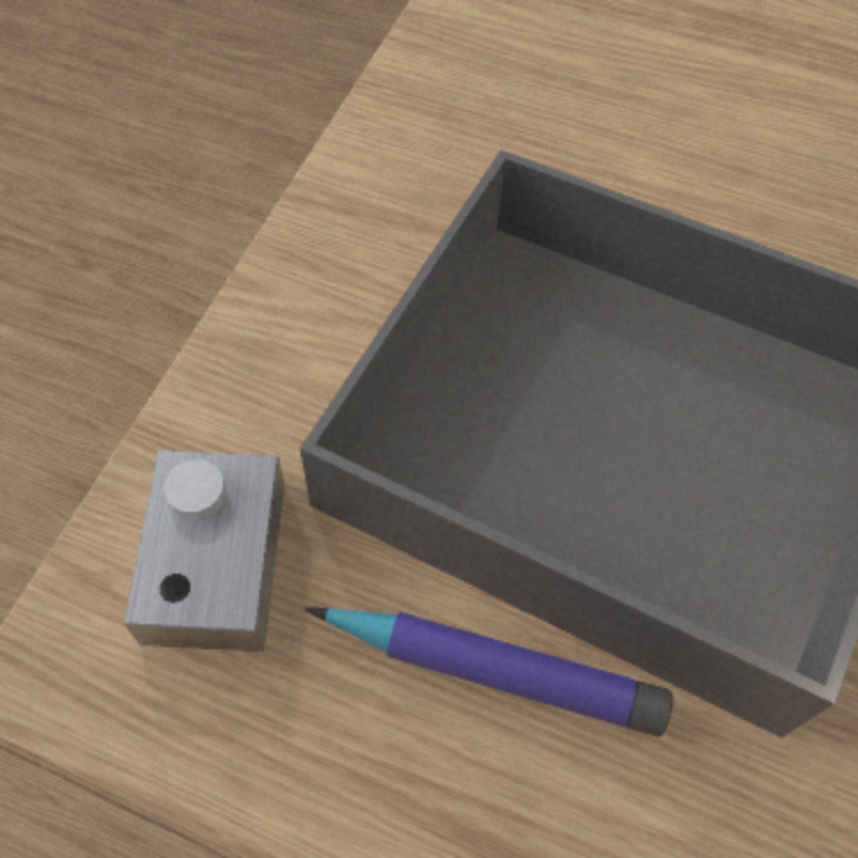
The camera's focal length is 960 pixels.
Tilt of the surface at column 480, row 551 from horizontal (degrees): 90
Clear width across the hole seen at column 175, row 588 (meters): 0.011
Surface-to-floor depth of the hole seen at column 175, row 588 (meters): 0.019
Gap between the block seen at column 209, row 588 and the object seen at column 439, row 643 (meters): 0.014
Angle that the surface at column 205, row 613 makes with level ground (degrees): 0
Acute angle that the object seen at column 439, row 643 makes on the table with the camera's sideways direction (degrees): 16
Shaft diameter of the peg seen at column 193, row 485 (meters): 0.021
